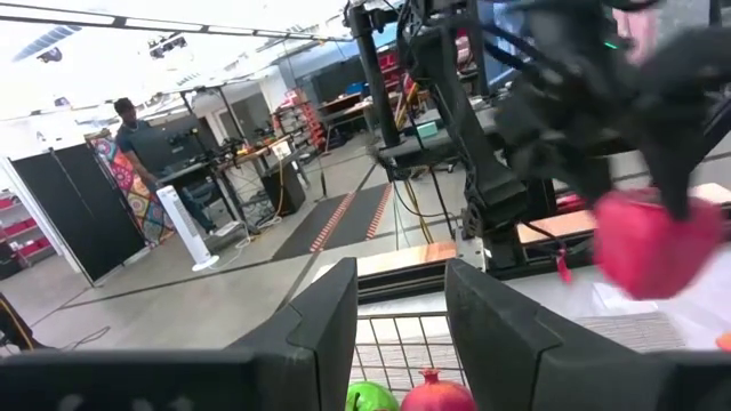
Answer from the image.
Input: Distance from camera: which is greater, pixel 26,154 or pixel 656,88?
Output: pixel 26,154
Input: nearer the camera? pixel 97,34 or pixel 522,338
Output: pixel 522,338
Input: For pixel 596,55 and pixel 6,232, which is farther from the camera?
Output: pixel 6,232
Input: How far does pixel 557,368 lie from the point of view of this shot (inches)? Leave out the unit.
Output: 2.1
Input: how far apart pixel 557,368 and pixel 656,88
Use inches. Leave out the unit.
Output: 10.4
Input: What's the distance between pixel 596,55 and pixel 522,338 (inches)? Leave out the unit.
Output: 11.8
